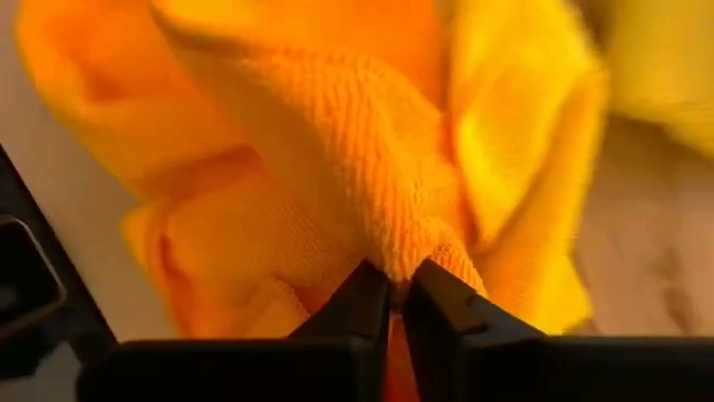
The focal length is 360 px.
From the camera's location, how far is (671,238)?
172 millimetres

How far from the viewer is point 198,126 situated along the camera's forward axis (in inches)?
4.59

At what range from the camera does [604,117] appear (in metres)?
0.16

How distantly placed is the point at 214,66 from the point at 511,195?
99 millimetres

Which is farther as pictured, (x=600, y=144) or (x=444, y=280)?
(x=600, y=144)

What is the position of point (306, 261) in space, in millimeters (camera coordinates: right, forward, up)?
(-17, 108, -18)

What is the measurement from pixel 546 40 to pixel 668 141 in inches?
3.93

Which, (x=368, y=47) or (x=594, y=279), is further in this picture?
(x=594, y=279)

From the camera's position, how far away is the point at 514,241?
122 mm

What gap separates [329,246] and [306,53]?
53 mm

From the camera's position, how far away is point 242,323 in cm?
12.2

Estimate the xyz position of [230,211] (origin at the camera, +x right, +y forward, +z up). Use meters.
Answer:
(-0.044, 0.118, -0.003)

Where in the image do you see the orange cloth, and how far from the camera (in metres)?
[334, 145], 0.088 metres

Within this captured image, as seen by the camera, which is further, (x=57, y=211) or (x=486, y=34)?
(x=57, y=211)

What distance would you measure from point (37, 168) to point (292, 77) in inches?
5.82

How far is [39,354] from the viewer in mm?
161

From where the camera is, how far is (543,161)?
11.9 cm

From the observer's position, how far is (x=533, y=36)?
11.1 centimetres
